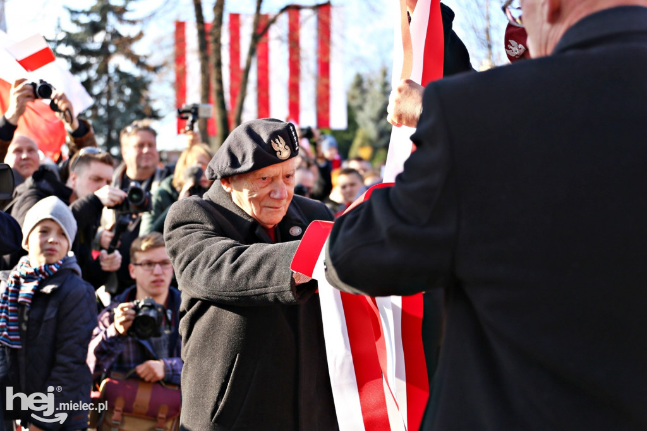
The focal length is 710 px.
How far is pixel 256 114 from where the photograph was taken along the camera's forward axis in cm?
2370

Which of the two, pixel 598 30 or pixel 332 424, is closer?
pixel 598 30

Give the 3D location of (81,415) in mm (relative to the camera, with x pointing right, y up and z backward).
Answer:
(-1438, -1187, -4184)

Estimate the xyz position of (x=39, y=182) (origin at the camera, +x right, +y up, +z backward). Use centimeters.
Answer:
(-213, 24, -529)

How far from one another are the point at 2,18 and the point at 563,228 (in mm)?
6483

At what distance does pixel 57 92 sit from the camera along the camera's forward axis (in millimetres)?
5930

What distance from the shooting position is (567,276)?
1398 mm

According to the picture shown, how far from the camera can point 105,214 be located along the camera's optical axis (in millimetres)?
5531

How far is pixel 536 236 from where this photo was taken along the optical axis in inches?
55.5

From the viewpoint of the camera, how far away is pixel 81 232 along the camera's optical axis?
5.39m

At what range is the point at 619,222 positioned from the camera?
1.38 meters

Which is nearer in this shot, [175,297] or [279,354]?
[279,354]

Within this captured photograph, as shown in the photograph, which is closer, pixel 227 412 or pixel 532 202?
pixel 532 202

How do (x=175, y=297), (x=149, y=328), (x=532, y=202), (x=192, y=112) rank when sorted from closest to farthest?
(x=532, y=202)
(x=149, y=328)
(x=175, y=297)
(x=192, y=112)

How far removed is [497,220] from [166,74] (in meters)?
22.9

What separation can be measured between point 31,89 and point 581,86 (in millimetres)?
4562

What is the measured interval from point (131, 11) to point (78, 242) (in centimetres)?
1558

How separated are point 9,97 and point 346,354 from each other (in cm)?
416

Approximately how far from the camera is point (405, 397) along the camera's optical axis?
2438 millimetres

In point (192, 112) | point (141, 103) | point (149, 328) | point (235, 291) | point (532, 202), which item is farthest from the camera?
point (141, 103)

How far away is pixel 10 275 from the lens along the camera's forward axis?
444cm

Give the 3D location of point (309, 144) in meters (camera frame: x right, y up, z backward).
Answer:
(-0.22, 1.14, -11.35)

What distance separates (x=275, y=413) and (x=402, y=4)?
5.10 feet
